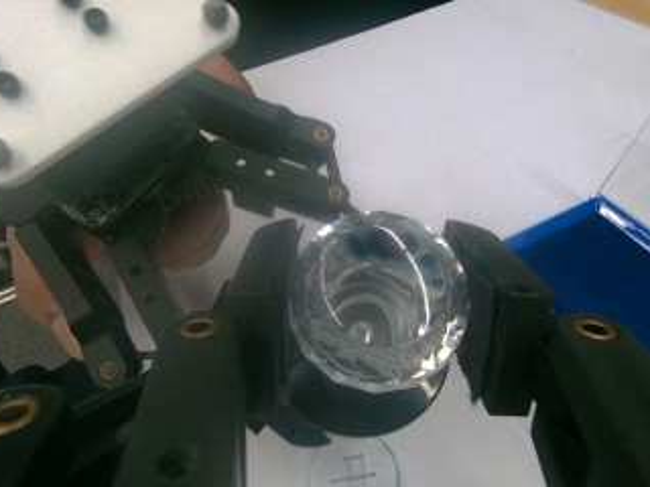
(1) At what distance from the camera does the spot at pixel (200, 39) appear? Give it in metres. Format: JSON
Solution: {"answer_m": 0.095}
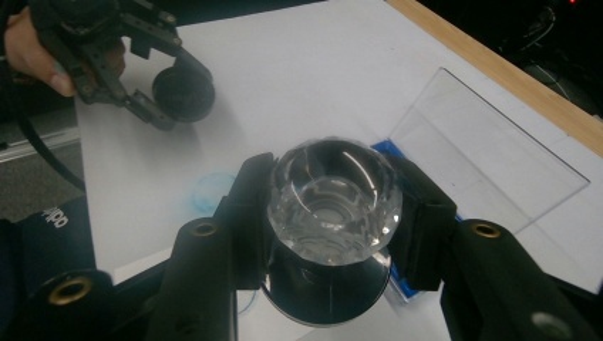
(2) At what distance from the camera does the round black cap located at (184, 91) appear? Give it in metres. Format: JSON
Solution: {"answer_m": 0.271}
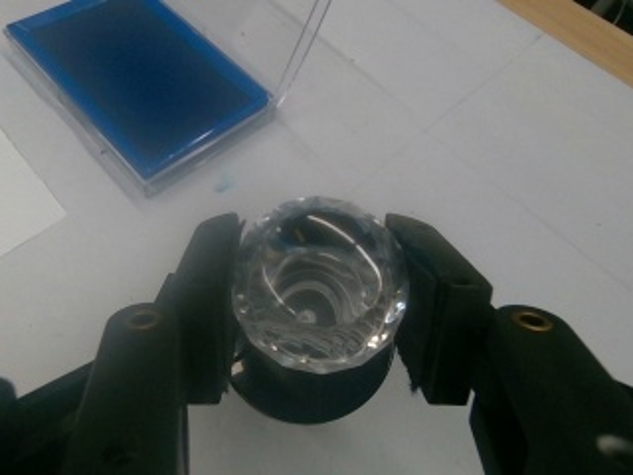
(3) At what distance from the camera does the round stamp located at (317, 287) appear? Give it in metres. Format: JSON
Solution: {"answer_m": 0.091}
